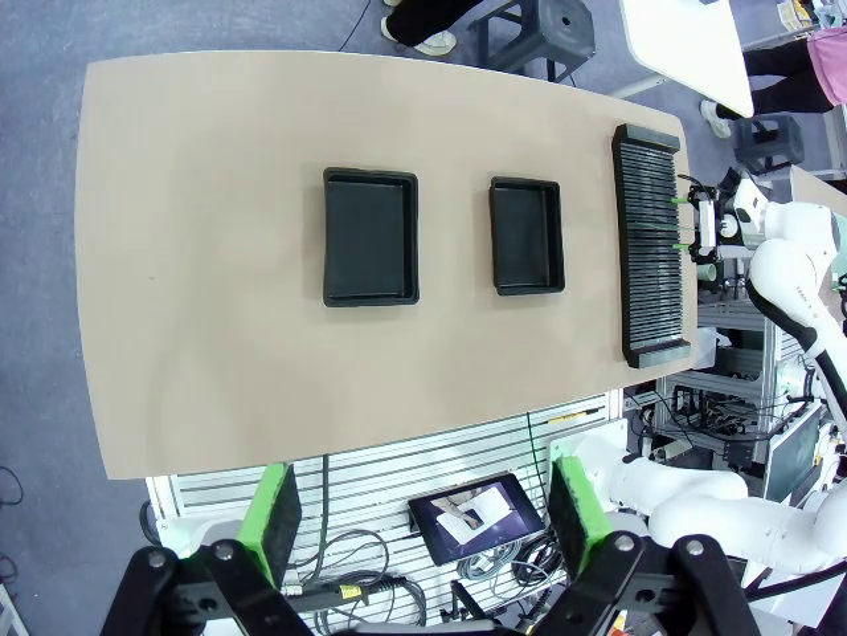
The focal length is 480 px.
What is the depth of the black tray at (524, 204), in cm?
79.6
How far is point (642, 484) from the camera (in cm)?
85.8
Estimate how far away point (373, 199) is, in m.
0.675
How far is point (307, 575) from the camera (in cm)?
81.4
